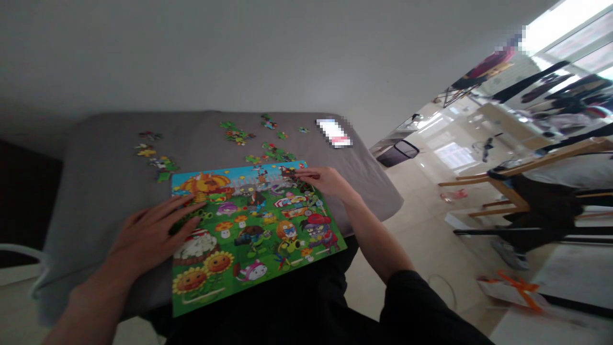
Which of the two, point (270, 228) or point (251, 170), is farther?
point (251, 170)

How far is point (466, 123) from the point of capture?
2.904 meters

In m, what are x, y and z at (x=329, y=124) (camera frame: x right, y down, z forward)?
(0.062, -0.225, 0.530)

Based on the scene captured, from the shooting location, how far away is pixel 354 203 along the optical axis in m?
0.304

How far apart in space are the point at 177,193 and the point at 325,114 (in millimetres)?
529

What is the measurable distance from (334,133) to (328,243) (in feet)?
1.407

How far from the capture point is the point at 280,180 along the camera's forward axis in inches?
14.82

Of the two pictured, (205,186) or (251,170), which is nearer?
(205,186)

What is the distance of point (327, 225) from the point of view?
0.343 metres

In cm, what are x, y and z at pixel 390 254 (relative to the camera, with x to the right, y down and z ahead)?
(14.7, 20.2, 28.6)

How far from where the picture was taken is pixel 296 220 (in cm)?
33.3

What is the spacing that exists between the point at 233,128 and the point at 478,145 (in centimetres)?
325.7

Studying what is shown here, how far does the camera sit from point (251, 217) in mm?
311

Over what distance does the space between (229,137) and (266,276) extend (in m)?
0.411

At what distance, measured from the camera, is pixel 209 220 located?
287 millimetres

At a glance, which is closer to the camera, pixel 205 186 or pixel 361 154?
pixel 205 186

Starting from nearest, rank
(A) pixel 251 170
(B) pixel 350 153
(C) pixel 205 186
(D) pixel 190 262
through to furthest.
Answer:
1. (D) pixel 190 262
2. (C) pixel 205 186
3. (A) pixel 251 170
4. (B) pixel 350 153

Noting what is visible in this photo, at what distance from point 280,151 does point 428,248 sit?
1.410 metres

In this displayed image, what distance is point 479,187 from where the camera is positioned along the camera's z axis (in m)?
1.690

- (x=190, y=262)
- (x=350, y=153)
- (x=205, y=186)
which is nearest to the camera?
(x=190, y=262)

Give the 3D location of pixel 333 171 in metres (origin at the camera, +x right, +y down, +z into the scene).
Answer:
(0.049, -0.006, 0.328)

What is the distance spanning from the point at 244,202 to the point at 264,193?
0.153ft

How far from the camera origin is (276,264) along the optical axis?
277 millimetres
